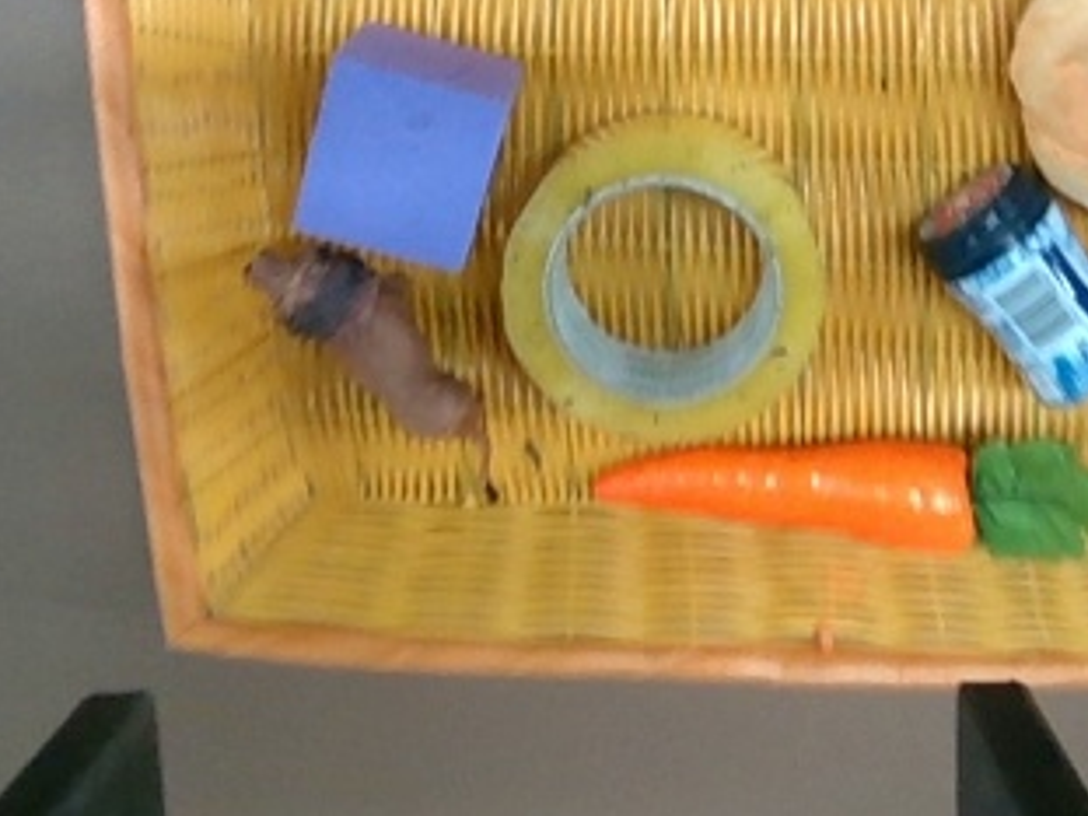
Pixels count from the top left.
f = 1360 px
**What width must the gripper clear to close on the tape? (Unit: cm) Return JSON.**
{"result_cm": 10.8}

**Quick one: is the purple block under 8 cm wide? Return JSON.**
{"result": true}

